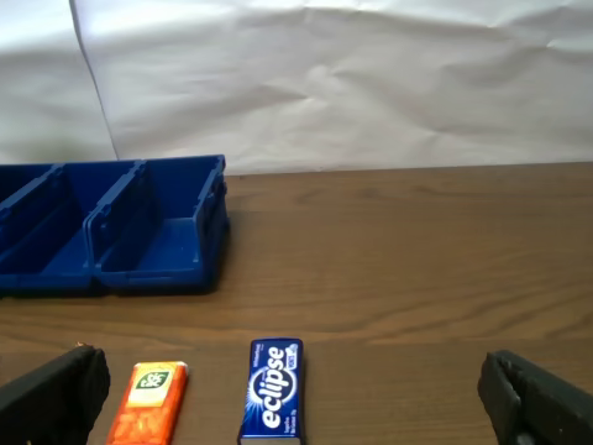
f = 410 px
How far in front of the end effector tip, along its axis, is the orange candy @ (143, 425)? 8.7 centimeters.
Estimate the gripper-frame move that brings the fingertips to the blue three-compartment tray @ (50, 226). Left 27.8 centimeters; down 13.7 centimeters; forward 31.2 centimeters.
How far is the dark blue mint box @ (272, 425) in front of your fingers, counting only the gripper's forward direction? 8.3 centimeters.
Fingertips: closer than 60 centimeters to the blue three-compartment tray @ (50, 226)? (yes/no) Yes.
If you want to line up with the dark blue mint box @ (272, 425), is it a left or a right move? Left.
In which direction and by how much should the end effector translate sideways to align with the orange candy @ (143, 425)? Left 9.7 centimeters.
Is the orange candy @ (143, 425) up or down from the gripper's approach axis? Down.
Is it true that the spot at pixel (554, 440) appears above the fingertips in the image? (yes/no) No.
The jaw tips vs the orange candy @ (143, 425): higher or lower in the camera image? Higher.
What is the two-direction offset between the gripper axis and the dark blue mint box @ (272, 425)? Left 1.6 centimeters; down 14.6 centimeters.
